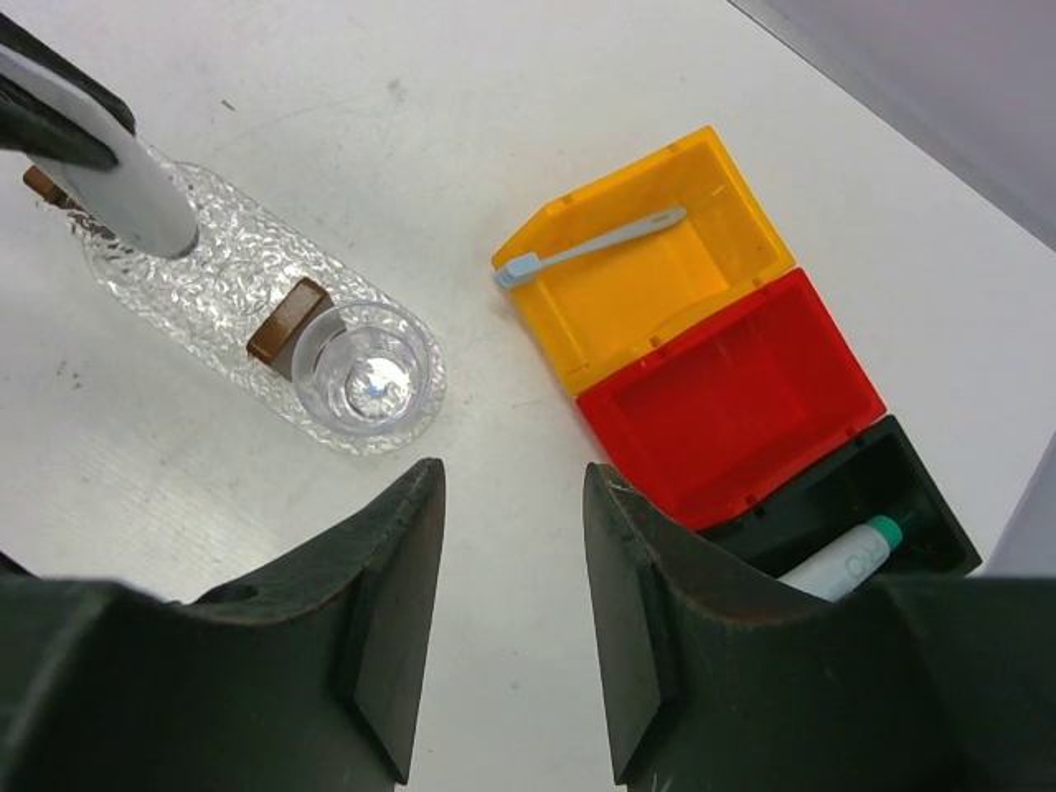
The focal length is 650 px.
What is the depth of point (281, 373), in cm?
42.6
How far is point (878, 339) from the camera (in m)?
0.546
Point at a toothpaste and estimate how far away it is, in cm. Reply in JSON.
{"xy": [141, 190], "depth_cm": 22.8}
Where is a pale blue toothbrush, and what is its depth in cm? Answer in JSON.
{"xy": [589, 249], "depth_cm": 48.2}
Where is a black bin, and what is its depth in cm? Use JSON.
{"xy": [906, 495], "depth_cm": 46.8}
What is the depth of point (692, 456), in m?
0.506
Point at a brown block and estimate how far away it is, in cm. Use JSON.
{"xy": [291, 317], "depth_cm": 40.2}
